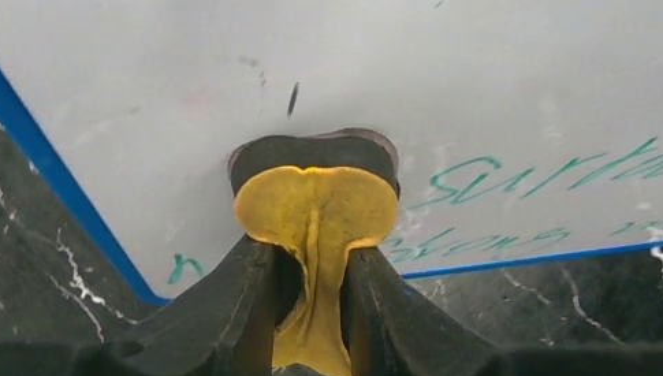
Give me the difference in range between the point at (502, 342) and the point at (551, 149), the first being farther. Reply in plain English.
0.107 m farther.

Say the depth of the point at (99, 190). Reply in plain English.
Its depth is about 0.132 m.

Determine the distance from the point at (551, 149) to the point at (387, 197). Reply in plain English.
Roughly 0.059 m.

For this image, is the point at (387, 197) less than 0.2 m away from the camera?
yes

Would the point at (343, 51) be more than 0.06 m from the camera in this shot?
yes

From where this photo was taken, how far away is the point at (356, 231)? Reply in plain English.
Close to 0.126 m.

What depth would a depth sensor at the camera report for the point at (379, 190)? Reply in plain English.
I'd estimate 0.121 m.

